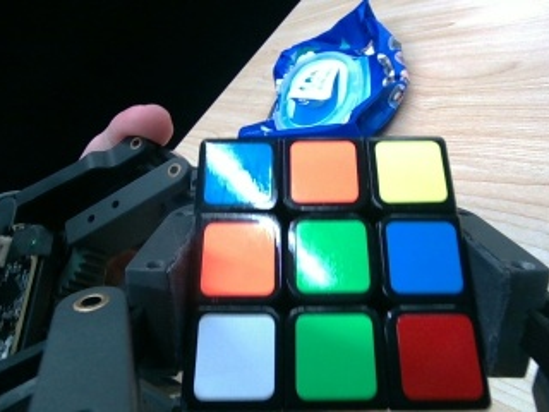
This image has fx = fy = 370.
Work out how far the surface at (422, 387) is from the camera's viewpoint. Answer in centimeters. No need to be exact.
~7 centimeters.
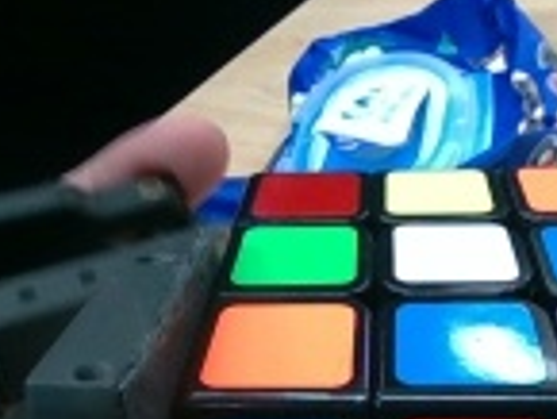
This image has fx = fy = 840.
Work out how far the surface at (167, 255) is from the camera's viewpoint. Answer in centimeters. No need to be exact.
~10 centimeters.
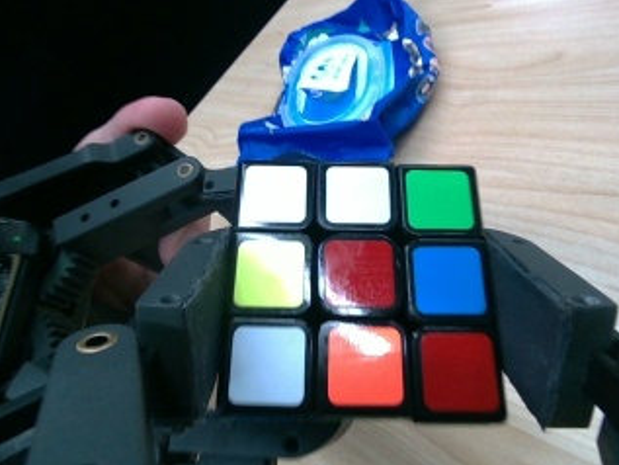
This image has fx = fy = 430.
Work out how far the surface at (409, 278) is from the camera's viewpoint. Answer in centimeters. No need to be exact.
~10 centimeters.
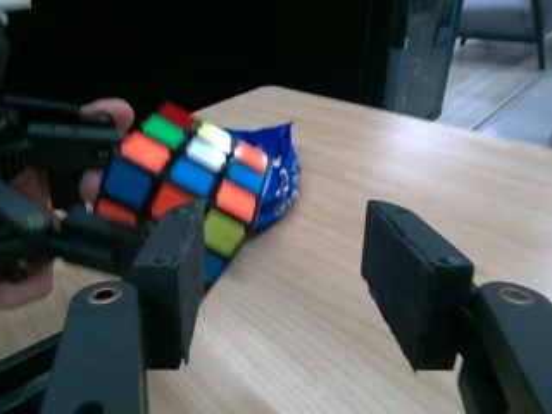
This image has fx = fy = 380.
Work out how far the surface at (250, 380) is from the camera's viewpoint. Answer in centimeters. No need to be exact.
~22 centimeters.
